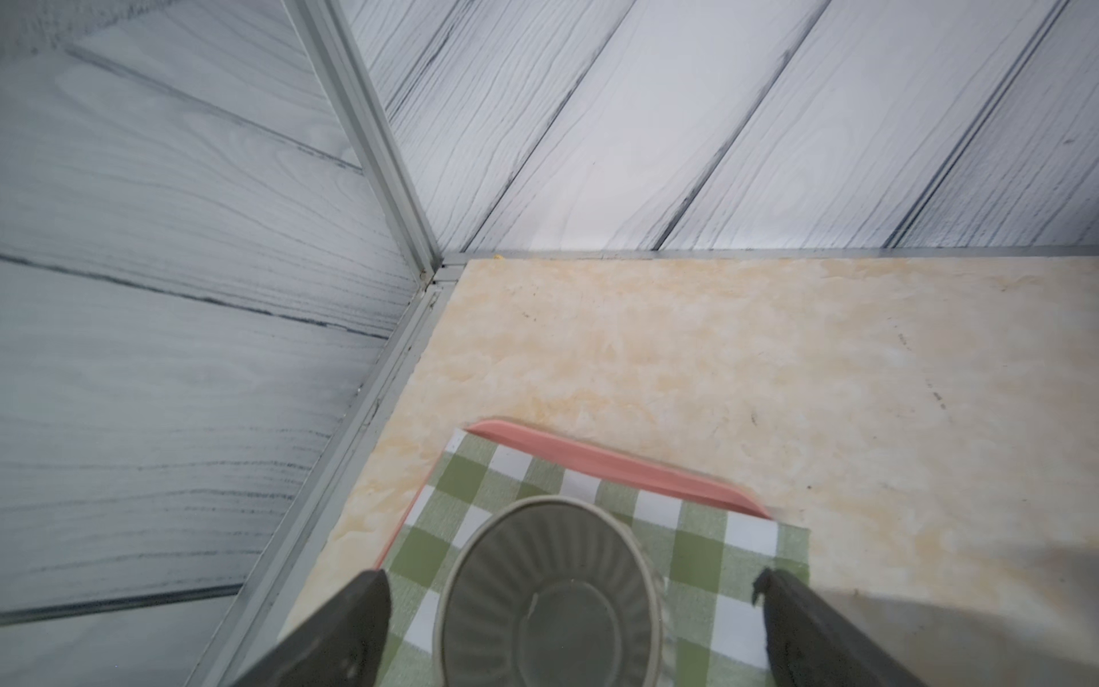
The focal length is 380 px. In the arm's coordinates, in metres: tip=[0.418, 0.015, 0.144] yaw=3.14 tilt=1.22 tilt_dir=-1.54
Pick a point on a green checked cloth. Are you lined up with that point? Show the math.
Green checked cloth: at (701, 535)
Where the gripper would land if it went straight down: (587, 659)
Error right in the image ≈ 0.065 m
Error up in the image ≈ 0.050 m
Image right, in the arm's axes = (cos(yaw), sin(yaw)) = (cos(3.14), sin(3.14)) = (-1.000, 0.002)
Image up, in the arm's axes = (-sin(yaw), cos(yaw)) = (-0.002, -1.000)
Move = error right · image right + error up · image up = 0.065 · (-1.000, 0.002) + 0.050 · (-0.002, -1.000) = (-0.065, -0.050) m
Goal = tip + move = (0.418, 0.015) + (-0.065, -0.050) = (0.353, -0.035) m
Length of the move = √((-0.065)² + (-0.050)²) = 0.082 m
Lined up (within 0.02 m)? 0.082 ≥ 0.02, so no
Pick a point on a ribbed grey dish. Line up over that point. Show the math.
Ribbed grey dish: at (536, 553)
Where the gripper would land if it went straight down: (587, 659)
Error right in the image ≈ -0.022 m
Error up in the image ≈ 0.038 m
Image right, in the arm's axes = (cos(yaw), sin(yaw)) = (cos(3.14), sin(3.14)) = (-1.000, 0.002)
Image up, in the arm's axes = (-sin(yaw), cos(yaw)) = (-0.002, -1.000)
Move = error right · image right + error up · image up = -0.022 · (-1.000, 0.002) + 0.038 · (-0.002, -1.000) = (0.022, -0.038) m
Goal = tip + move = (0.418, 0.015) + (0.022, -0.038) = (0.440, -0.023) m
Length of the move = √(0.022² + (-0.038)²) = 0.044 m
Lined up to begin with (within 0.02 m)? 0.044 ≥ 0.02, so no
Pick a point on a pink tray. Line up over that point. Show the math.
Pink tray: at (595, 464)
Where the gripper would land if it went straight down: (587, 659)
Error right in the image ≈ 0.010 m
Error up in the image ≈ 0.097 m
Image right, in the arm's axes = (cos(yaw), sin(yaw)) = (cos(3.14), sin(3.14)) = (-1.000, 0.002)
Image up, in the arm's axes = (-sin(yaw), cos(yaw)) = (-0.002, -1.000)
Move = error right · image right + error up · image up = 0.010 · (-1.000, 0.002) + 0.097 · (-0.002, -1.000) = (-0.010, -0.097) m
Goal = tip + move = (0.418, 0.015) + (-0.010, -0.097) = (0.408, -0.082) m
Length of the move = √((-0.010)² + (-0.097)²) = 0.098 m
Lined up to begin with (within 0.02 m)? 0.098 ≥ 0.02, so no
